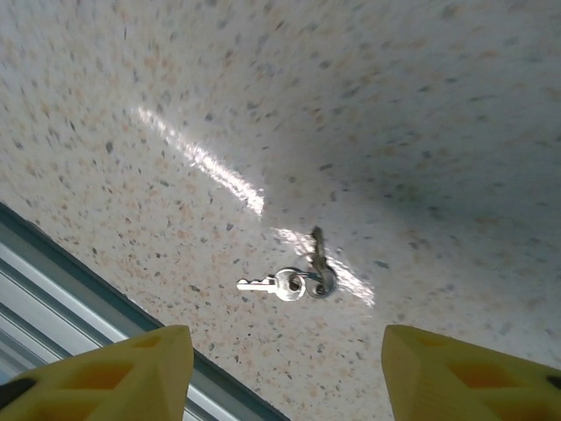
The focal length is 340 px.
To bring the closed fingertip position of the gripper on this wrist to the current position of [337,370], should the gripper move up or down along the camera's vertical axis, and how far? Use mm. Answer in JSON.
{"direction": "down", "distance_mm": 37}

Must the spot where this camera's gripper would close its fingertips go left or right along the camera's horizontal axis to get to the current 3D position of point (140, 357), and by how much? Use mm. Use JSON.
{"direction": "left", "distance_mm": 31}

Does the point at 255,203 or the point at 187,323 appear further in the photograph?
the point at 187,323

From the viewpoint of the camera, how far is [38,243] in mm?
178

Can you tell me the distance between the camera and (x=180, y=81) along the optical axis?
13.0 cm

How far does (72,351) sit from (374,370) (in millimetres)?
164

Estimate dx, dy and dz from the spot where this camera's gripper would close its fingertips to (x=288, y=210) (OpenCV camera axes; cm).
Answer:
(0.1, -3.6, 4.4)

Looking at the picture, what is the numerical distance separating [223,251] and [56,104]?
0.095 meters

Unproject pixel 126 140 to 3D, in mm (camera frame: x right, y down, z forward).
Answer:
(-65, -31, 143)

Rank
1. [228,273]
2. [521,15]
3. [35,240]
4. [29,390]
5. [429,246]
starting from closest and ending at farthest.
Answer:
[29,390] < [521,15] < [429,246] < [228,273] < [35,240]

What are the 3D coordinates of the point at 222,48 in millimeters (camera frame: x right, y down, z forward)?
(-21, -59, 123)

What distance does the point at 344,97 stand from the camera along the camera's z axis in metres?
0.119

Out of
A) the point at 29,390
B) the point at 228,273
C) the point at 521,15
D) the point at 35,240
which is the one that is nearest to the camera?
the point at 29,390

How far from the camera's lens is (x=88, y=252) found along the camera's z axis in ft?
0.547

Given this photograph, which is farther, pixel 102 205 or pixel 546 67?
pixel 102 205

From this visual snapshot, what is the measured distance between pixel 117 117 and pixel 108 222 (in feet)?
0.160

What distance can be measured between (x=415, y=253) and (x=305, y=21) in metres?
0.092

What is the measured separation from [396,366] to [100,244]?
14.2cm

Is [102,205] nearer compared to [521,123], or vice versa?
[521,123]

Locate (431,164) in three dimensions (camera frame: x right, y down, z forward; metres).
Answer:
(0.053, -0.017, 0.120)

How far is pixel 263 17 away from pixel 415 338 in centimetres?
10.9

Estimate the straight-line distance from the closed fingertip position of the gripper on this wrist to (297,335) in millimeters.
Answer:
66

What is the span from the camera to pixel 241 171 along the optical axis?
136mm

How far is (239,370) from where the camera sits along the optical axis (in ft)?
0.559

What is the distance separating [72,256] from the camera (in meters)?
0.177

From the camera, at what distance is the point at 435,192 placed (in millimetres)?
123

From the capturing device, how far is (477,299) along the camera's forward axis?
0.433 feet
